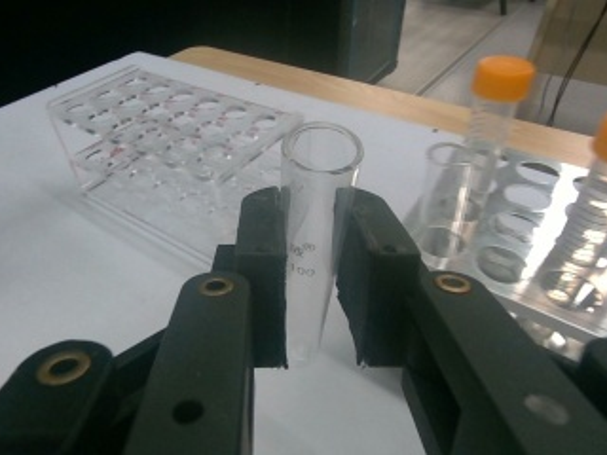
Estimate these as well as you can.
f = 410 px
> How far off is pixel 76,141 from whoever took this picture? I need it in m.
0.360 metres
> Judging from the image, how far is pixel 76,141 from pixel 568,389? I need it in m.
0.402 metres
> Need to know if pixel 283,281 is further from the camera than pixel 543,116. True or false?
false
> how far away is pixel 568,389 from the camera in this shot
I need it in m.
0.051 metres
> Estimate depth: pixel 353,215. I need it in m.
0.090 metres
